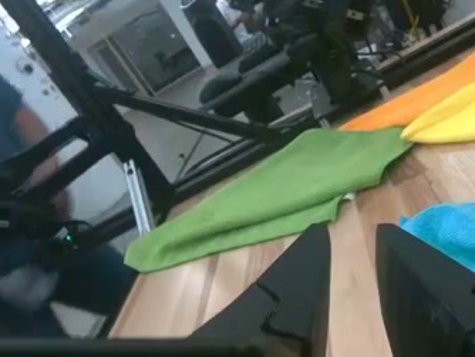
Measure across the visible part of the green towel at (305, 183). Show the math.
Real span ≈ 30.4 cm
Endpoints: (183, 262), (393, 128)
Span in pixels = √((393 − 183)² + (262 − 128)²) = 249 px
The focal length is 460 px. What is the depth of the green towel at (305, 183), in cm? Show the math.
Distance from the camera = focal length × real span / span in pixels = 460 × 30.4 / 249 = 56.2 cm
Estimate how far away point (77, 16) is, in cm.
413.4
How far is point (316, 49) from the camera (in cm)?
70.6
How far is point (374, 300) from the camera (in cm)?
34.1
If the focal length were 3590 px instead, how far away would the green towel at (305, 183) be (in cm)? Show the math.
Distance from the camera = focal length × real span / span in pixels = 3590 × 30.4 / 249 = 438.3 cm
